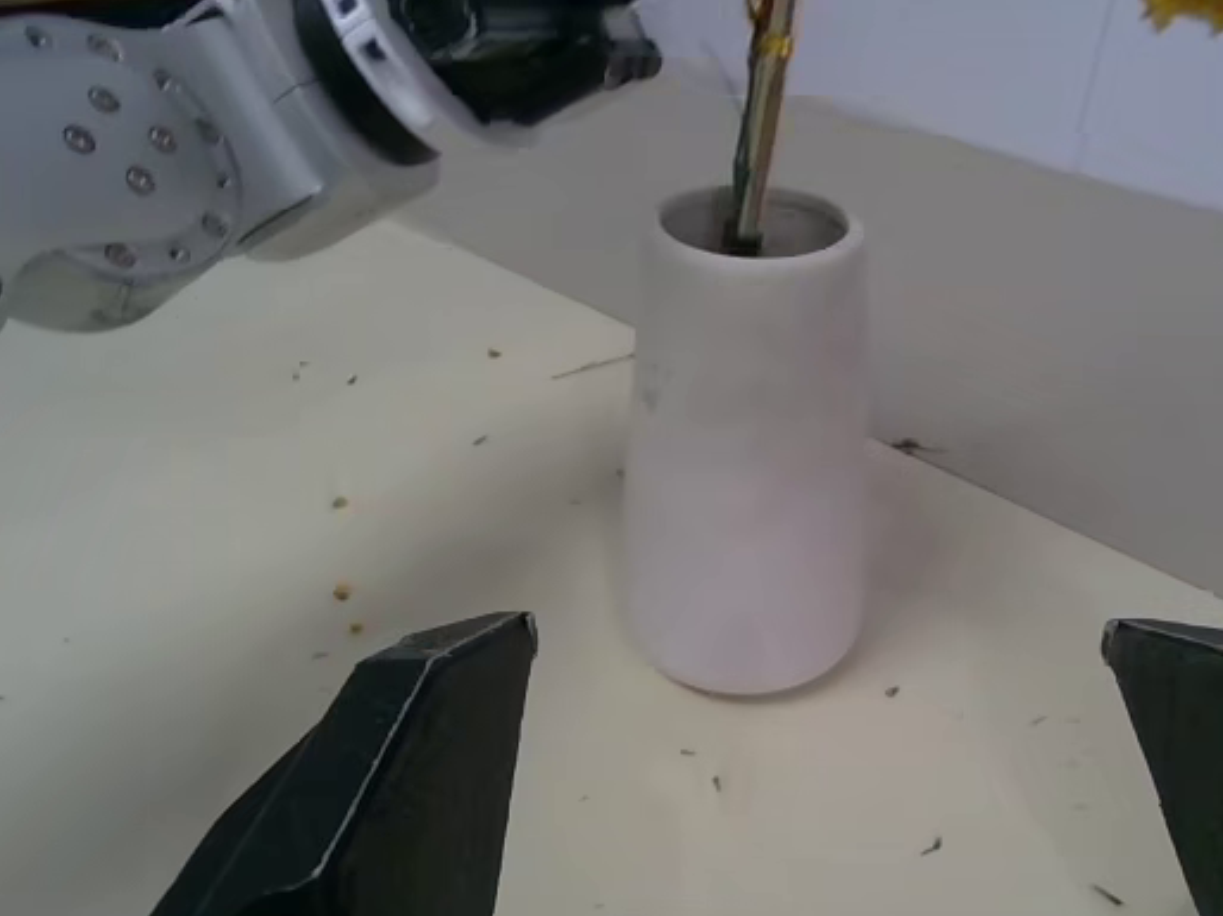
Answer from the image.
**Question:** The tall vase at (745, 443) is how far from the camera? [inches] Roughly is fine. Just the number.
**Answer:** 10

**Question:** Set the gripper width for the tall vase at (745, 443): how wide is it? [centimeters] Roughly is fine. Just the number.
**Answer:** 6

